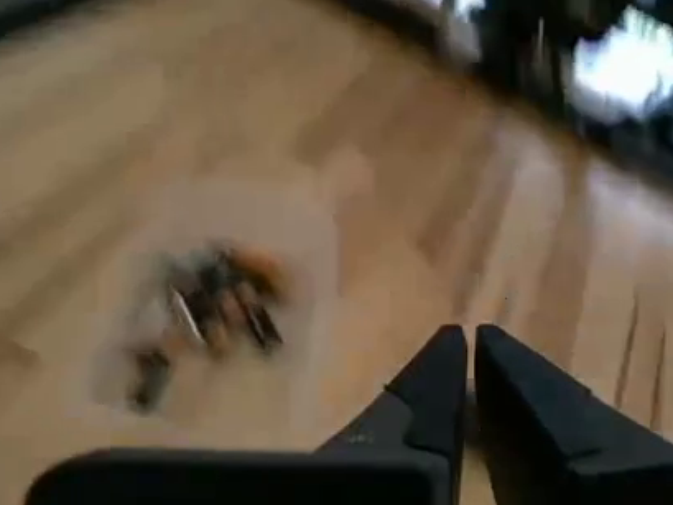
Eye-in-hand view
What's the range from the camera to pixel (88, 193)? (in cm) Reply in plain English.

That's 40.9 centimeters.

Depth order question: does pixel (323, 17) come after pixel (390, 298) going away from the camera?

Yes

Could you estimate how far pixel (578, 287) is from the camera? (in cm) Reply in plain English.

46.2 centimeters or so.

